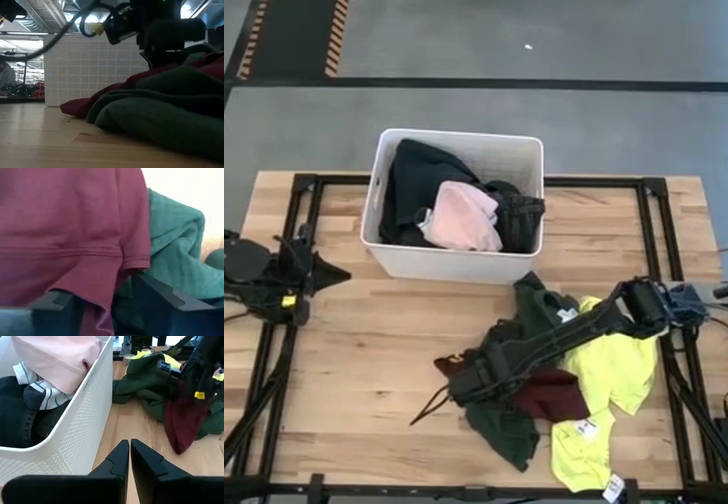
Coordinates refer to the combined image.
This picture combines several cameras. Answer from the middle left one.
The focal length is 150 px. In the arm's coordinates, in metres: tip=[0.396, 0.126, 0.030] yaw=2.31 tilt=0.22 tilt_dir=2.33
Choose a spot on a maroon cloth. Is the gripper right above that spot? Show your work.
Maroon cloth: at (40, 228)
Where the gripper would land: (110, 278)
Offset right in the image ≈ -0.045 m
Offset up in the image ≈ 0.037 m
Image right, in the arm's axes = (cos(yaw), sin(yaw)) = (cos(2.31), sin(2.31)) = (-0.674, 0.739)
Image up, in the arm's axes = (-sin(yaw), cos(yaw)) = (-0.739, -0.674)
Move = offset right · image right + offset up · image up = -0.045 · (-0.674, 0.739) + 0.037 · (-0.739, -0.674) = (0.003, -0.058) m
Target = tip + move = (0.396, 0.126) + (0.003, -0.058) = (0.399, 0.068) m
Length of the move = √(0.003² + (-0.058)²) = 0.058 m
Lined up (within 0.02 m)? 0.058 ≥ 0.02, so no
